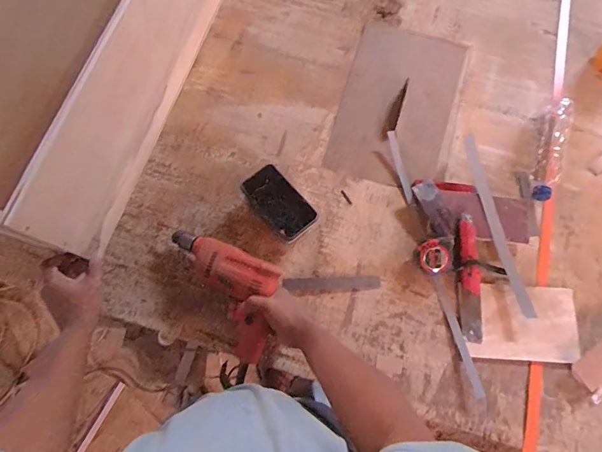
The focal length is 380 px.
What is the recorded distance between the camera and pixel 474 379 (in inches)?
26.07

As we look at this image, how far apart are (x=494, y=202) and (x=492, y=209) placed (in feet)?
0.05

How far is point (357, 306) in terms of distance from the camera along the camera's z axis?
0.70 meters

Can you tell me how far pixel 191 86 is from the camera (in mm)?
855

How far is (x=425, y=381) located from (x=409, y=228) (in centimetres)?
27.8

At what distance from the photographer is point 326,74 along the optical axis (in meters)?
0.86

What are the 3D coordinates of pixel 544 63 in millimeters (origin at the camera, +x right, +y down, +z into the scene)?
(550, -366, 861)

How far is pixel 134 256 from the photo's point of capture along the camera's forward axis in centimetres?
72.7

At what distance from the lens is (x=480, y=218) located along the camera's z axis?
0.73 meters

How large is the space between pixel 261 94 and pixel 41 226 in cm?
49.9

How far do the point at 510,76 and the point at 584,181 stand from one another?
27.9 cm

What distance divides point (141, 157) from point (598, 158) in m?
0.93

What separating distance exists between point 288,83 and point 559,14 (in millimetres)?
671

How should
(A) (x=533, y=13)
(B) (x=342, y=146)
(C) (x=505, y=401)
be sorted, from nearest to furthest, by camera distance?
(C) (x=505, y=401) < (B) (x=342, y=146) < (A) (x=533, y=13)

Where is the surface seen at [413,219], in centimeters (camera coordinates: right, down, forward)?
(22.0, -1.2, 74.4)

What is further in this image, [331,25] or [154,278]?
[331,25]

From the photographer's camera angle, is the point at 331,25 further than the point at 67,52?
No

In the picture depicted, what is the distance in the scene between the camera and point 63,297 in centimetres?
64.7

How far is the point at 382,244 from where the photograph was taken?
0.74 meters

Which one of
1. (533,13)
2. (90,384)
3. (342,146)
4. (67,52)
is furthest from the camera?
(90,384)

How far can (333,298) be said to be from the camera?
0.71m

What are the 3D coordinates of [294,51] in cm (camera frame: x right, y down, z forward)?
(-1.4, -40.3, 88.3)
